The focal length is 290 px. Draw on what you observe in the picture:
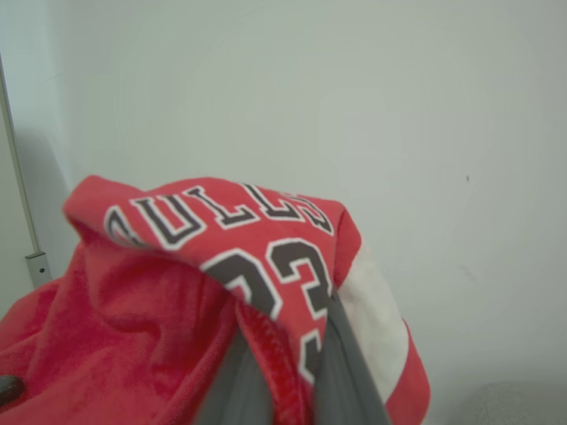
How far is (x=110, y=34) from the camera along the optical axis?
2.421ft

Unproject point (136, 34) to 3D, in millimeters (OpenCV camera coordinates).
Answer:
(-337, -406, 702)

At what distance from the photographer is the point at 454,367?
507mm

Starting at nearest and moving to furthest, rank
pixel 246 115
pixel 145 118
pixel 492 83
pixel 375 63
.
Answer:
pixel 492 83 < pixel 375 63 < pixel 246 115 < pixel 145 118

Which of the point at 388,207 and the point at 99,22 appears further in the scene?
the point at 99,22

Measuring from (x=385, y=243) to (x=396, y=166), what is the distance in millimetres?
141

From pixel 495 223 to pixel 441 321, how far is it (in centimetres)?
20.2

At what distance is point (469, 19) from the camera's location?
1.347 feet

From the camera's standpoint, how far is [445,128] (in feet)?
1.48

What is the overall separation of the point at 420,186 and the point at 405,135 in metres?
0.09

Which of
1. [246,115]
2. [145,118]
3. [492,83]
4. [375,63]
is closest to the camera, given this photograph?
[492,83]

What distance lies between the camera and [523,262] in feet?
1.41

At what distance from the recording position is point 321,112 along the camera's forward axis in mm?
537

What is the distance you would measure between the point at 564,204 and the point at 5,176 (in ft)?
3.69

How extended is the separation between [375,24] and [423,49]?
3.42 inches

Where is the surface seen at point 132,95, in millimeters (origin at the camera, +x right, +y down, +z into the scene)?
(-371, -287, 749)

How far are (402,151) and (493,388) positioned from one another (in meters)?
0.47

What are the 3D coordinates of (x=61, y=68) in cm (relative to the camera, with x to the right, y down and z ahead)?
(-62.0, -40.3, 85.1)

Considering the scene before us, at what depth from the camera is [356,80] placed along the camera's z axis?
500 mm

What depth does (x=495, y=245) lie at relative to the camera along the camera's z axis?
1.452 ft

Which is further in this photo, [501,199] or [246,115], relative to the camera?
[246,115]

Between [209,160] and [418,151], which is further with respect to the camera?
[209,160]

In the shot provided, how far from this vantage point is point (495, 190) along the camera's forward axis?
1.413 ft
